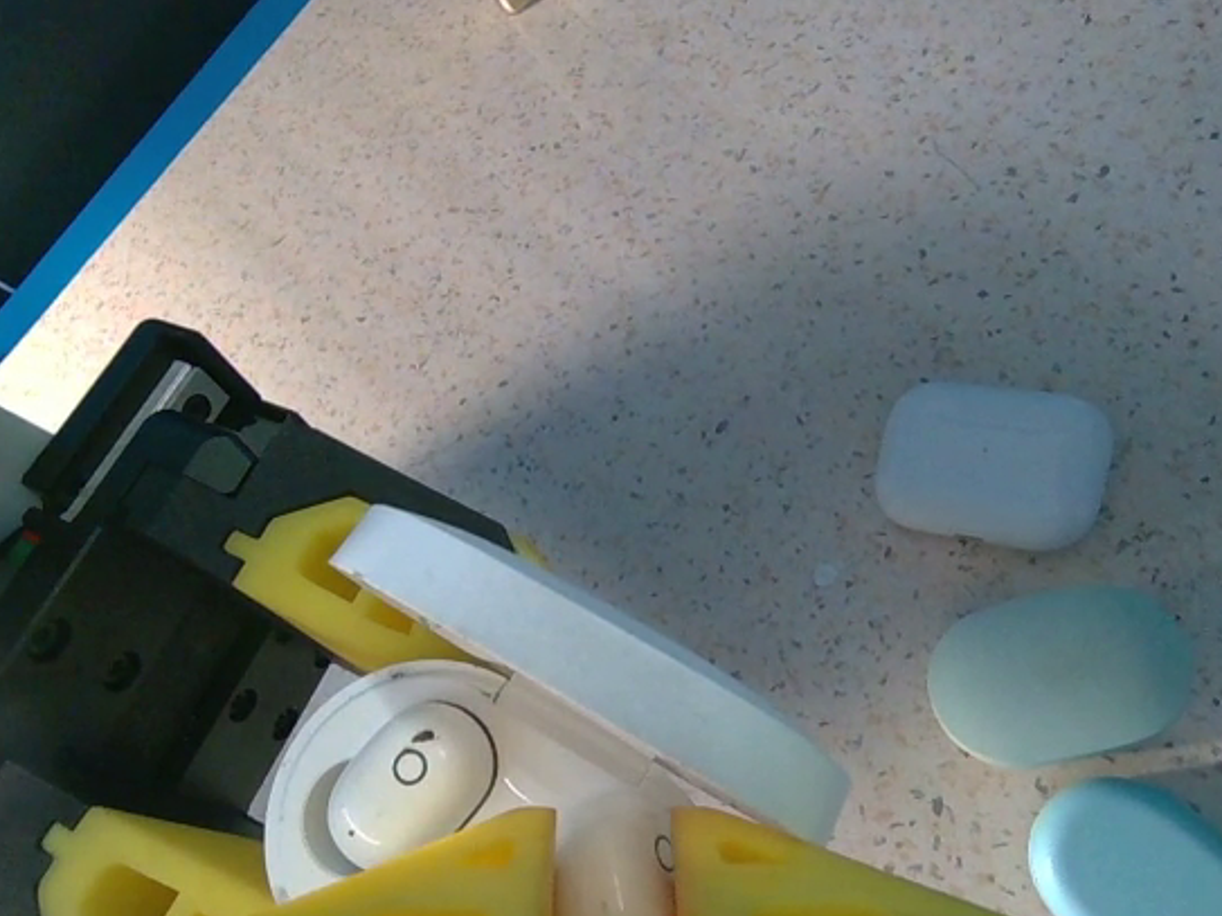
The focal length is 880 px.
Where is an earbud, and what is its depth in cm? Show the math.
Pixel: (421, 777)
Opposite edges: (327, 822), (492, 739)
Apparent span = √((492 − 327)² + (822 − 739)²) = 185 px
Real span ≈ 2.2 cm
Distance = focal length × real span / apparent span = 880 × 2.2 / 185 = 10.5 cm
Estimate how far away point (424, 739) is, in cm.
10.4
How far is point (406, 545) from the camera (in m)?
0.084
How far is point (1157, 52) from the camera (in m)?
0.277
